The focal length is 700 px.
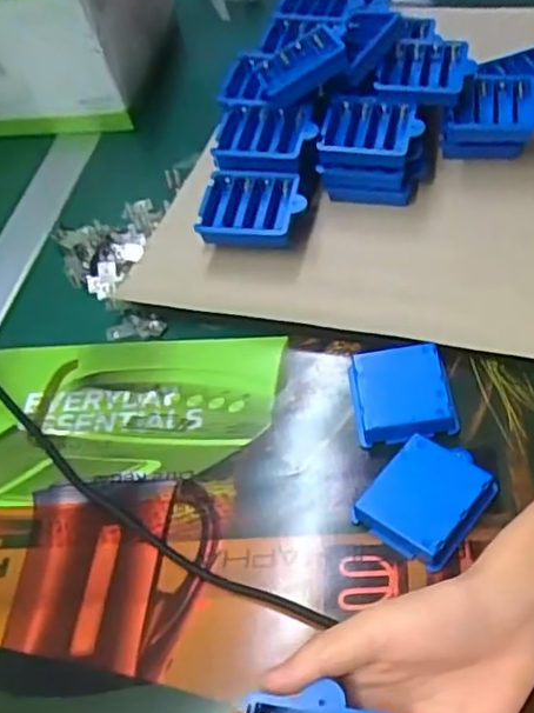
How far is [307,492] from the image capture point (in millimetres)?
428

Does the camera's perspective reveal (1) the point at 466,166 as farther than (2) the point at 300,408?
Yes

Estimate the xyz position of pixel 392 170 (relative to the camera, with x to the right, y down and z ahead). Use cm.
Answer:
(10.1, -14.0, 55.7)

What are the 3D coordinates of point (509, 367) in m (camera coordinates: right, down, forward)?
(0.166, 0.008, 0.457)

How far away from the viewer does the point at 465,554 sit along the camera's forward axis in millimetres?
379

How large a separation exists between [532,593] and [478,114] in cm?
42.0

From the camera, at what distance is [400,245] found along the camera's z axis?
1.797ft

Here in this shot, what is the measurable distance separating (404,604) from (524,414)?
0.19 metres

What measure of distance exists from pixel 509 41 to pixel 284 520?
23.45 inches

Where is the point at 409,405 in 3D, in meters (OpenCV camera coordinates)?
(0.092, 0.032, 0.436)

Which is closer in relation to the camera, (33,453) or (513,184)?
(33,453)

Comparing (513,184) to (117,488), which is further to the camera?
(513,184)

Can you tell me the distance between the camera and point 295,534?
412 millimetres

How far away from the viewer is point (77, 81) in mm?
690

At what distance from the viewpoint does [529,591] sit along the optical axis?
29.5 centimetres

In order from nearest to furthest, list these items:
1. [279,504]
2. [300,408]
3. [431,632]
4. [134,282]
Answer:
[431,632] → [279,504] → [300,408] → [134,282]

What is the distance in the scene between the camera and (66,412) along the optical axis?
0.51 m

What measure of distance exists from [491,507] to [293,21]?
19.65 inches

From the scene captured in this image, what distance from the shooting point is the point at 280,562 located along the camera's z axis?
15.78 inches

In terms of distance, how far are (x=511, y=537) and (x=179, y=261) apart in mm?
351

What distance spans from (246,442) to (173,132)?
40.3cm

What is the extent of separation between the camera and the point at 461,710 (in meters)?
0.29

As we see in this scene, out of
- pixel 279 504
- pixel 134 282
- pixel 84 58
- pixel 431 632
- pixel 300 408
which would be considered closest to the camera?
pixel 431 632
